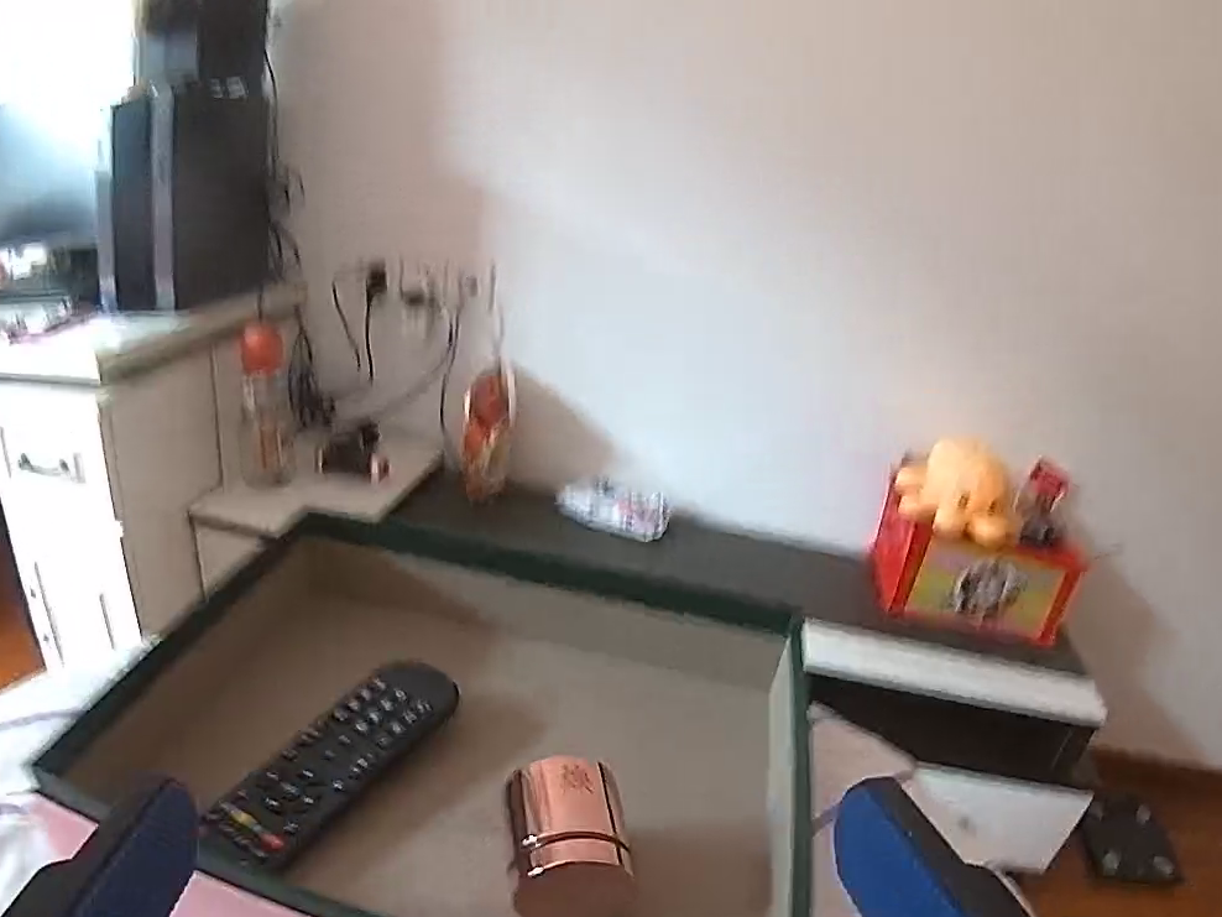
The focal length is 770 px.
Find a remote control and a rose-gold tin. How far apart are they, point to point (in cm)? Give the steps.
Remote control: pixel (281, 806), depth ~ 28.5 cm
Rose-gold tin: pixel (570, 868), depth ~ 24.0 cm
Difference across the image ~ 11.2 cm
Depth difference = 28.5 - 24.0 = 4.5 cm
Distance = sqrt(difference across the image**2 + depth difference**2) = sqrt(11.2**2 + 4.5**2) = 12.1 cm
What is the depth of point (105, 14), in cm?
115.0
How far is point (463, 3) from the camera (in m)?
1.02
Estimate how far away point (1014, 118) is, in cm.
85.6
